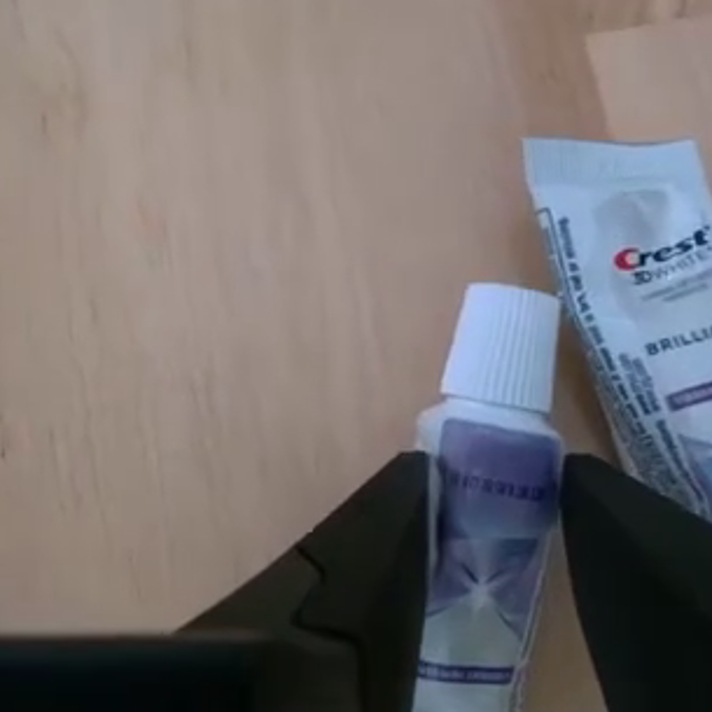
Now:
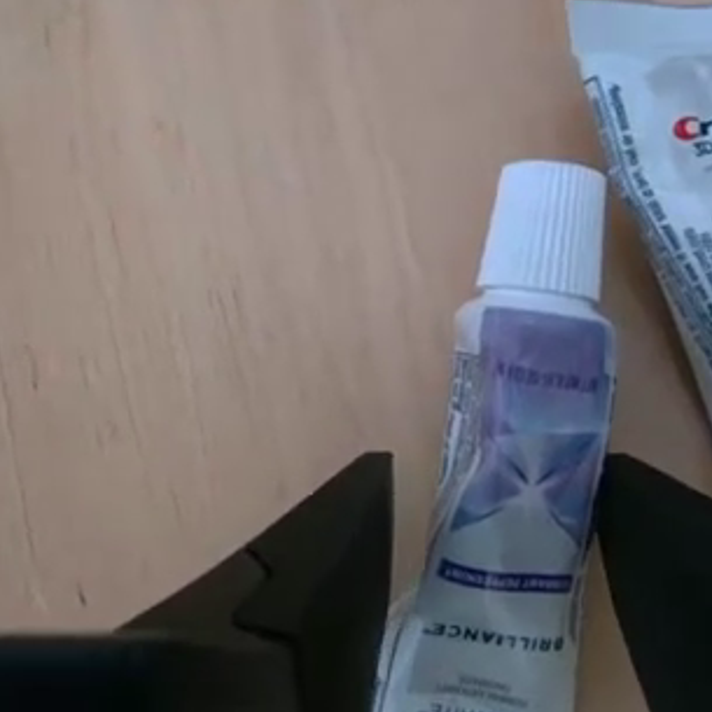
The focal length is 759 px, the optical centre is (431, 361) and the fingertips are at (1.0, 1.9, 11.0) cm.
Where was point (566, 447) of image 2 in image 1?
[514, 550]
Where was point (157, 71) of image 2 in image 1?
[145, 160]
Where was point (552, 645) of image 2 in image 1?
out of view
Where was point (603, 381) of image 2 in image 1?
[549, 491]
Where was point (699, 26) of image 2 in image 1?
[645, 163]
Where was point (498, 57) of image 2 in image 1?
[462, 173]
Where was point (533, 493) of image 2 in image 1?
[481, 592]
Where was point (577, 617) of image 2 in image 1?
[516, 705]
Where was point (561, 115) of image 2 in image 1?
[516, 230]
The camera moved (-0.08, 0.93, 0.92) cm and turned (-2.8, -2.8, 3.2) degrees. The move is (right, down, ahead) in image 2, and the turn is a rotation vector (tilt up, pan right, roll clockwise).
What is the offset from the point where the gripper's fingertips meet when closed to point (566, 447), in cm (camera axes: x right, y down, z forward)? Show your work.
Same point in image 1: (514, 550)
Lens distortion: small
Without the rotation = (514, 550) rotated by (2.8, 2.8, -3.2) degrees = (560, 506)
Shift in y = 506 - 447 = 59 px
Pixels from centre = 506 - 361 = 145 px
Depth = (focal length · move down - pixels from centre · move ahead) / shift = (759 · 0.93 - 145 · 0.92) / 59 = (705.87 - 133.4) / 59 = 572.47 / 59 = 9.7 cm
Right of the camera = (x - centre x) · depth / focal length = (566 - 431) · 9.7 / 759 = 1.7 cm
Down from the camera = (y - centre y) · depth / focal length = (447 - 361) · 9.7 / 759 = 1.1 cm
From the fingertips = (right, down, depth) - fingertips = (1.7, 1.1, 9.7) - (1.0, 1.9, 11.0) = (0.7, -0.8, -1.3) cm
Would closing now pinch that exact spot? maybe
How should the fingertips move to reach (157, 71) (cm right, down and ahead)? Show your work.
Same point in image 1: (145, 160)
Lens distortion: small
Without the rotation = (145, 160) rotated by (2.8, 2.8, -3.2) degrees = (171, 139)
Shift in y = 139 - 71 = 68 px
Pixels from centre = 139 - 361 = -222 px
Depth = (focal length · move down - pixels from centre · move ahead) / shift = (759 · 0.93 - (-222) · 0.92) / 68 = (705.87 - (-204.24)) / 68 = 910.11 / 68 = 13.4 cm
Right of the camera = (x - centre x) · depth / focal length = (157 - 431) · 13.4 / 759 = -4.8 cm
Down from the camera = (y - centre y) · depth / focal length = (71 - 361) · 13.4 / 759 = -5.1 cm
From the fingertips = (right, down, depth) - fingertips = (-4.8, -5.1, 13.4) - (1.0, 1.9, 11.0) = (-5.8, -7.0, 2.4) cm
Would closing now pinch that exact spot? no
